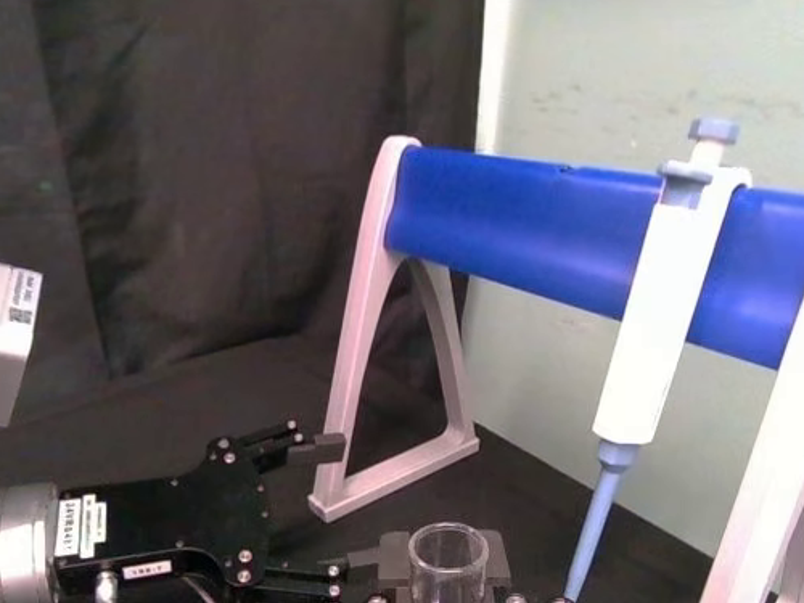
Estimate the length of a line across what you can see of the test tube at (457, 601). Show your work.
True size ≈ 1.5 cm
Edge pixels: (412, 601), (483, 601)
Size in the image = 483 - 412 = 71 px
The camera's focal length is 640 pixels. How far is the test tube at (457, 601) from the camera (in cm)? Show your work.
Distance = focal length · true size / size in the image = 640 · 1.5 / 71 = 13.5 cm
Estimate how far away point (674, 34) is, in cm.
64.9
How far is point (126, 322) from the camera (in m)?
0.711
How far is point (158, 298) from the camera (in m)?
0.718
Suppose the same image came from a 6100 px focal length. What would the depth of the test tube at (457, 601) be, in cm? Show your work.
Distance = focal length · true size / size in the image = 6100 · 1.5 / 71 = 128.9 cm
